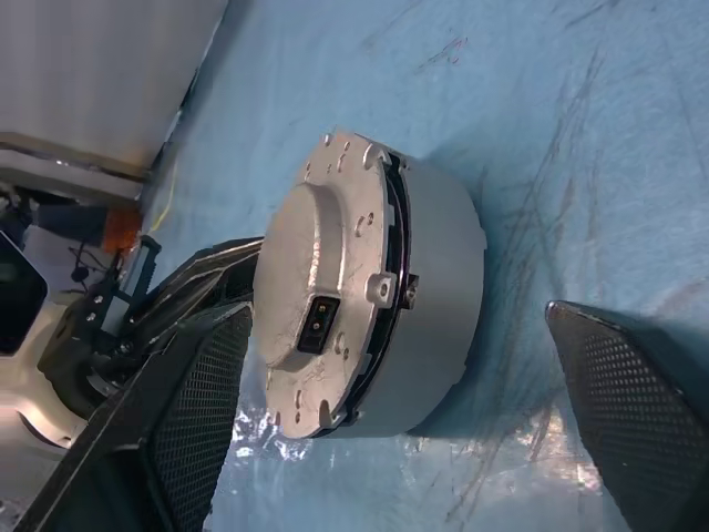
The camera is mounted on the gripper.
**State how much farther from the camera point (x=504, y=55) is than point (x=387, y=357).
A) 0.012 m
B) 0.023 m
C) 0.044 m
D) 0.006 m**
C

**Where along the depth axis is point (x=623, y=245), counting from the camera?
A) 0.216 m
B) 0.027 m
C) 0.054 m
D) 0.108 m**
D

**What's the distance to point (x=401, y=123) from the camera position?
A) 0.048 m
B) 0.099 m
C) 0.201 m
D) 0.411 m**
C

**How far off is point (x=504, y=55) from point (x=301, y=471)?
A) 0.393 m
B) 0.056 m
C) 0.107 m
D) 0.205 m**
D

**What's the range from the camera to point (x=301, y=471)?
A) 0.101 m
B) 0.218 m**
B

